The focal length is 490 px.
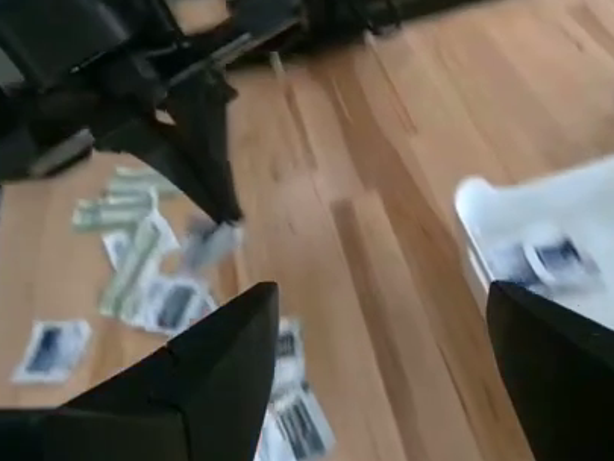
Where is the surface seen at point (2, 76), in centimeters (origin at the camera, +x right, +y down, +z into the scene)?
(-32.4, -16.5, 54.1)

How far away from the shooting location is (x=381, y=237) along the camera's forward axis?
39.8 centimetres

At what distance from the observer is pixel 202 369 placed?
6.8 centimetres

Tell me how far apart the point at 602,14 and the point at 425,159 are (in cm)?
27.5

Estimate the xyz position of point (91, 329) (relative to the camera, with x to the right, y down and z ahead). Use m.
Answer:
(-0.169, 0.078, 0.403)

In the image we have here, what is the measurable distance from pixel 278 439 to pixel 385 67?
1.235 ft

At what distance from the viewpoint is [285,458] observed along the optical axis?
0.317 m

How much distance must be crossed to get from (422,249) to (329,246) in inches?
2.94

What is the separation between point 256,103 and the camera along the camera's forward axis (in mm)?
520

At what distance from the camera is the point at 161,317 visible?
0.395 m

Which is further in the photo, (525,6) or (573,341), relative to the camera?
(525,6)

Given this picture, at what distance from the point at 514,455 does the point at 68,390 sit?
0.314m

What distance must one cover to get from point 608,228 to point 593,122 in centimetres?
12.0

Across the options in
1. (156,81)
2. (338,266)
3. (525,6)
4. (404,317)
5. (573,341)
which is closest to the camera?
(573,341)

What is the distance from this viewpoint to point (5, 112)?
0.552m

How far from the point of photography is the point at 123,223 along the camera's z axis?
0.459m

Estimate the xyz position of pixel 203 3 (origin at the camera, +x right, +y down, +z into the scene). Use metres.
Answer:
(-0.135, -0.299, 0.647)

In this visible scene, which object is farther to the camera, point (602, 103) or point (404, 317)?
point (602, 103)

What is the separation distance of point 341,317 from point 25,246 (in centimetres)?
30.6

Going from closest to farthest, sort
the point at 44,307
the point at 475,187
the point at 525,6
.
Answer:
the point at 475,187
the point at 44,307
the point at 525,6

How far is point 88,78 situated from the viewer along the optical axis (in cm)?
25.2

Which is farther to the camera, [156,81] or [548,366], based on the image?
[156,81]

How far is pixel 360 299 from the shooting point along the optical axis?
14.58 inches
